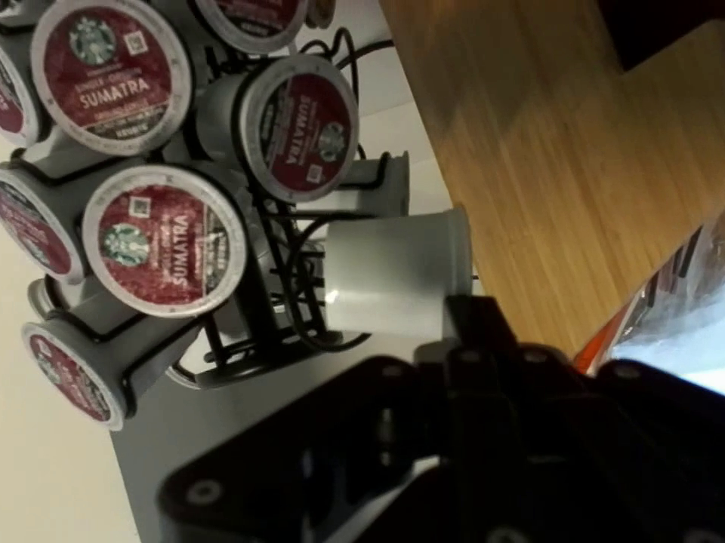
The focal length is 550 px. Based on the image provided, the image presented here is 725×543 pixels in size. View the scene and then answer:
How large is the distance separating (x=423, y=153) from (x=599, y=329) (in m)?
0.691

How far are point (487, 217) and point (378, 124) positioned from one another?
2.088 ft

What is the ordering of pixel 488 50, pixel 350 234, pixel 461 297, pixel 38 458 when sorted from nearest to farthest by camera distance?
pixel 461 297 → pixel 350 234 → pixel 488 50 → pixel 38 458

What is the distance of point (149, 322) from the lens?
8.18 inches

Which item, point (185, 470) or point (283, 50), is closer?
point (185, 470)

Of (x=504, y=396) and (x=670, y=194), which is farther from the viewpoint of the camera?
(x=670, y=194)

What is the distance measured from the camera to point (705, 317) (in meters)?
0.385

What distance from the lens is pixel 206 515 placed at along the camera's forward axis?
0.264 feet

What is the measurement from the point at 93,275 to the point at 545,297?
233mm

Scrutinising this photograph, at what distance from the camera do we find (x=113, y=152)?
0.186 m

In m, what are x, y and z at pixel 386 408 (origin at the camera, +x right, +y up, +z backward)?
(0.005, -0.028, -0.111)

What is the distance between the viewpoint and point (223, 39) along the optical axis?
0.638ft

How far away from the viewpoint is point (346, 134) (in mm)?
205

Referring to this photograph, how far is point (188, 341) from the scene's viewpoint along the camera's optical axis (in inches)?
8.62

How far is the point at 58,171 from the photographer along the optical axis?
19.2cm

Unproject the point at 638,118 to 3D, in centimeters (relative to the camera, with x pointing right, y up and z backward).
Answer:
(12.0, 6.7, -24.0)

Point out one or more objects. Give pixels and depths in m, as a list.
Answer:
- grey coffee pod (391, 271): 0.177 m

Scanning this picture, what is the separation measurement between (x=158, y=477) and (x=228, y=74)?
498mm
